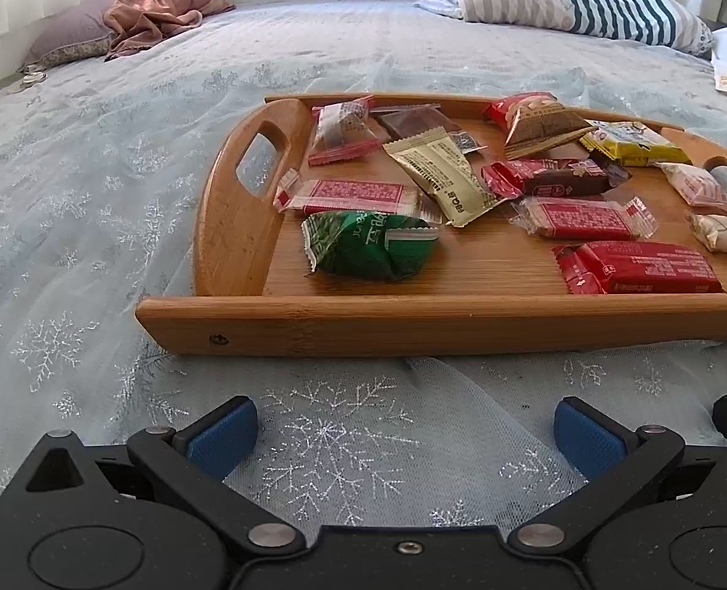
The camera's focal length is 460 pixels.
What's the as-the-crow-flies distance from the wooden tray at (474,317) to the green packet at (366,246)?
Answer:
Taking depth into account, the wooden tray at (474,317) and the green packet at (366,246) are 5.3 cm apart.
What's the as-the-crow-flies distance from the yellow packet at (636,145) to the pale blue snowflake cover at (75,212)?
Answer:
Taking depth into account, the yellow packet at (636,145) and the pale blue snowflake cover at (75,212) are 38.9 cm apart.
What's the as-the-crow-flies distance from the point at (280,325) to the mauve pillow at (73,32)?
Answer:
Taking depth into account, the point at (280,325) and the mauve pillow at (73,32) are 122.3 cm apart.
What's the as-the-crow-flies distance from the gold packet at (443,176) to the long red bar at (639,269)?
Answer:
Taking depth into account, the gold packet at (443,176) and the long red bar at (639,269) are 11.2 cm apart.
What's the as-the-crow-flies distance from the point at (40,404) to the point at (455,293)?
Answer:
Taking depth into account, the point at (40,404) and the point at (455,293) are 18.0 cm apart.
What's the as-the-crow-flies distance from the point at (130,219) to the point at (495,326)?
Answer:
Taking depth into account, the point at (130,219) and the point at (495,326) are 20.8 cm apart.
the camera and the green packet at (366,246) more than 7 cm apart? Answer yes or no.
Answer:
Yes
